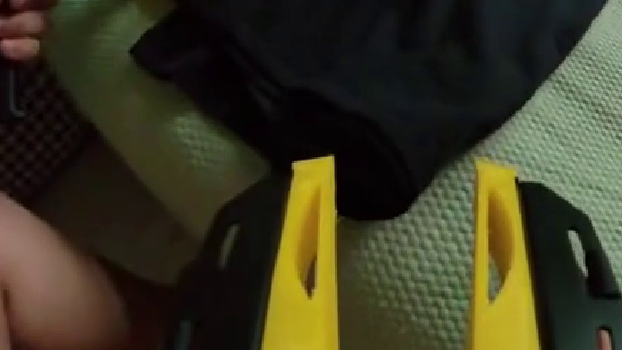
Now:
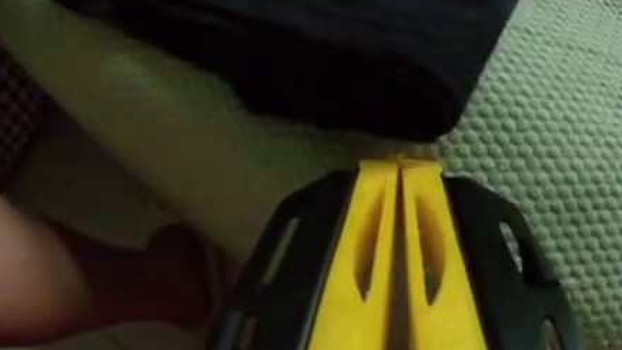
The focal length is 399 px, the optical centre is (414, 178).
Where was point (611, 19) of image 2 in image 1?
[619, 153]
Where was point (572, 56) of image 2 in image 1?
[580, 192]
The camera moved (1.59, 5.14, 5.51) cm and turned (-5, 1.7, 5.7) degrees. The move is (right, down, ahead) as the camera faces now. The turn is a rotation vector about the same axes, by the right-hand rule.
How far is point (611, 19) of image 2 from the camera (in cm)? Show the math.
Same point in image 1: (619, 153)
Lens distortion: too large to triangulate
Estimated depth ≈ 26.1 cm
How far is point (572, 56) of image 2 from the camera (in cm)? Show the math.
Same point in image 1: (580, 192)
Lens distortion: too large to triangulate
Estimated depth ≈ 24.1 cm
